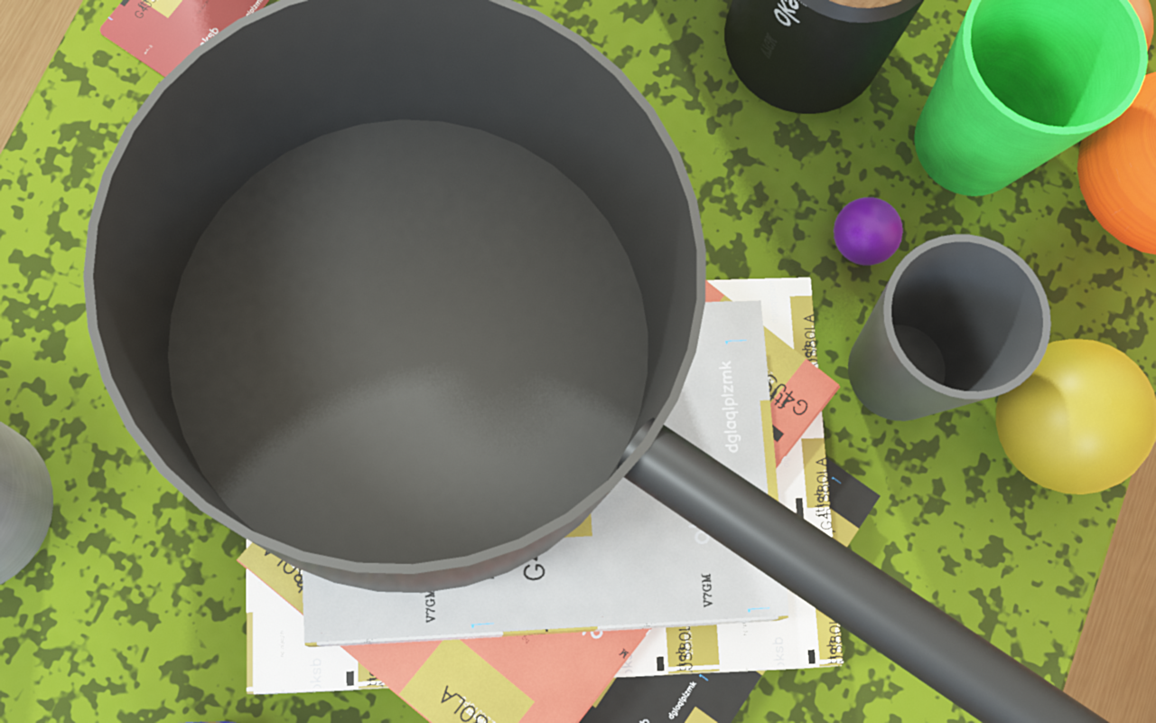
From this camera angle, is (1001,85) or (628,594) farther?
(1001,85)

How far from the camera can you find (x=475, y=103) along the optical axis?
60.1 cm

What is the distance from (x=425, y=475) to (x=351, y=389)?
1.76 inches

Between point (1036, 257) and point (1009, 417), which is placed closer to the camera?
point (1009, 417)

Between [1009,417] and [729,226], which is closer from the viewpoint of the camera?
[1009,417]

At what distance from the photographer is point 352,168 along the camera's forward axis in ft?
2.026

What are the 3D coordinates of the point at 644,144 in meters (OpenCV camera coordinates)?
(0.023, -0.075, 0.531)

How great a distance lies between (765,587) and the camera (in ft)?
1.954

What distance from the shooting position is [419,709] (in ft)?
1.954

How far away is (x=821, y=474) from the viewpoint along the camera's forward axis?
0.640m

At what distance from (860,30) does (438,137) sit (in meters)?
0.178

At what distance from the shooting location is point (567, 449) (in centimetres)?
59.8

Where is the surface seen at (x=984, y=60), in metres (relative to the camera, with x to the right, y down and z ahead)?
(0.185, -0.137, 0.695)

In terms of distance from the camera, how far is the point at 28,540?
63.1 centimetres

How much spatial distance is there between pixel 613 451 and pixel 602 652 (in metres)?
0.080

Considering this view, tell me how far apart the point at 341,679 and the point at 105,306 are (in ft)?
0.624

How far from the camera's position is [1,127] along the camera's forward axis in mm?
1370

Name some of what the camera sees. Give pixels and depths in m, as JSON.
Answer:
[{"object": "pot", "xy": [442, 315], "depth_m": 0.607}]
